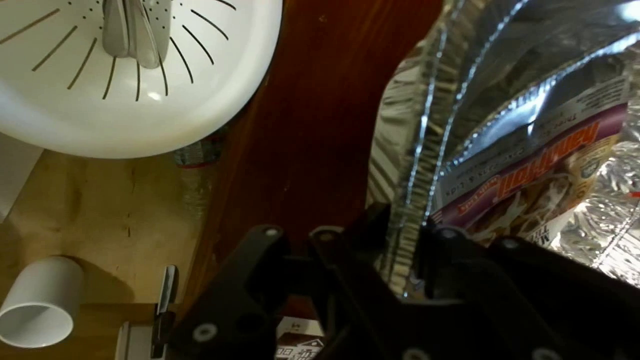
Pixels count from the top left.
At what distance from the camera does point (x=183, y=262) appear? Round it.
Roughly 60cm.

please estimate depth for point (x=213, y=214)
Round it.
Roughly 40cm.

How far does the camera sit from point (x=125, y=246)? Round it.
I'd say 55cm.

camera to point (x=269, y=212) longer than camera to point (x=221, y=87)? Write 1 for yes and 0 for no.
1

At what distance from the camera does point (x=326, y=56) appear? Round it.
It's about 33cm away.

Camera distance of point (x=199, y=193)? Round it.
Close to 49cm.

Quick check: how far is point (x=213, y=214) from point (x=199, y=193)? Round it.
The distance is about 10cm.

